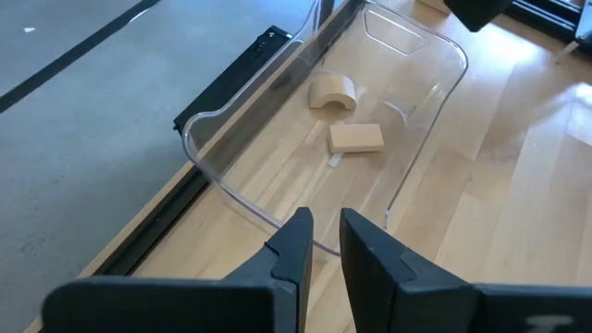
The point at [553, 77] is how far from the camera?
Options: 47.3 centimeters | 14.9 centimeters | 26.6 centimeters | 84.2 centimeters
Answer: 47.3 centimeters
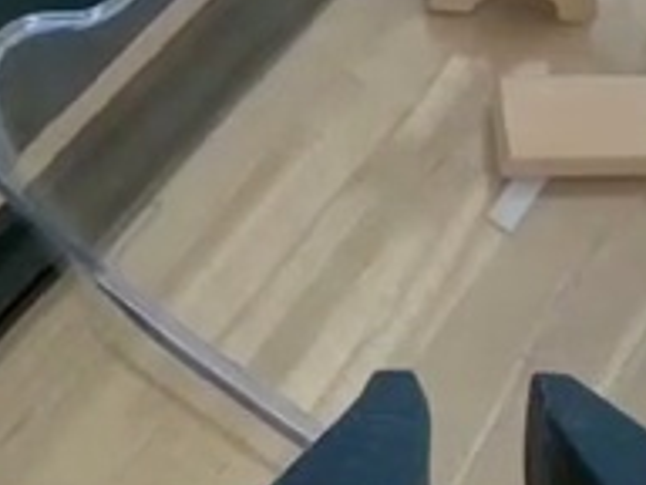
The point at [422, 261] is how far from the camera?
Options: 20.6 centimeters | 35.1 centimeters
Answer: 35.1 centimeters
